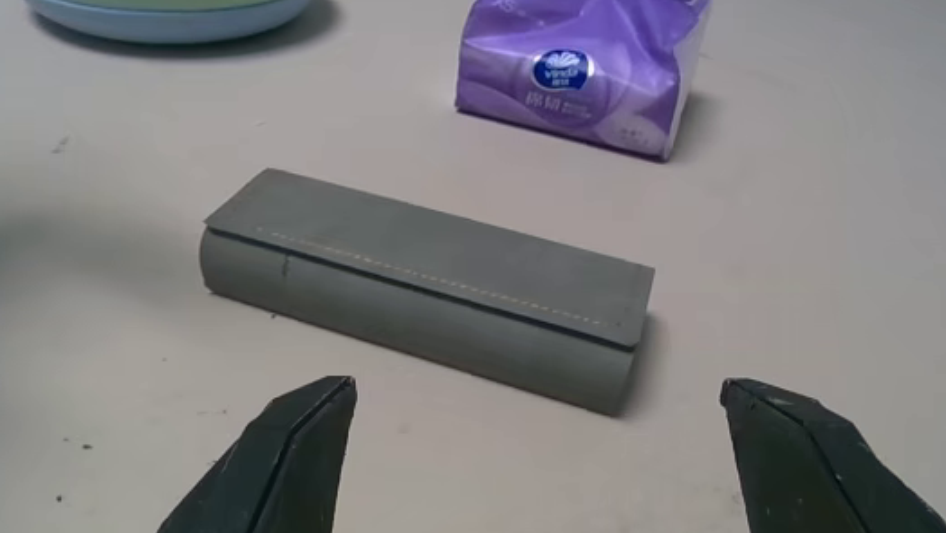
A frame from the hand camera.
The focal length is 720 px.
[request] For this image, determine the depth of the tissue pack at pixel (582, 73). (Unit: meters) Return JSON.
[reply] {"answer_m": 0.35}
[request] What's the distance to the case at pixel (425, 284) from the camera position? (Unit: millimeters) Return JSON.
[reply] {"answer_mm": 228}
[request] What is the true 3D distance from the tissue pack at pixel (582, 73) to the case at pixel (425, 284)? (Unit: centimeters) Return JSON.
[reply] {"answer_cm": 18}
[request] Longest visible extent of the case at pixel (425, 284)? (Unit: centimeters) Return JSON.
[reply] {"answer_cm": 15}
